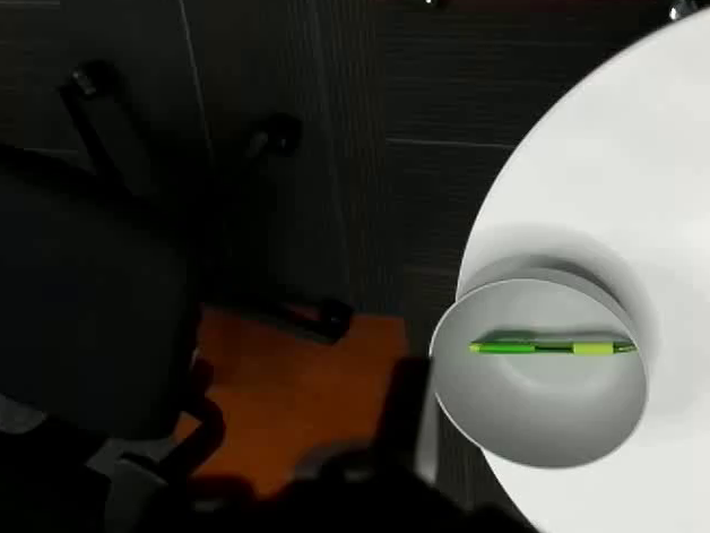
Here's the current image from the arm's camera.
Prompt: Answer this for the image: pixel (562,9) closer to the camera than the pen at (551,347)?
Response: No

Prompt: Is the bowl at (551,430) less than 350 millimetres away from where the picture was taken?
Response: No

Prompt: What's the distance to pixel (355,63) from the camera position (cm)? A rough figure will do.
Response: 145 centimetres

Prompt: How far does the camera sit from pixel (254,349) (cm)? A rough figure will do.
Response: 180 centimetres

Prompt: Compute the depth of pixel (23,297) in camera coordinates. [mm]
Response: 1311 millimetres

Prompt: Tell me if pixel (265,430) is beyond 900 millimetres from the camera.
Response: Yes

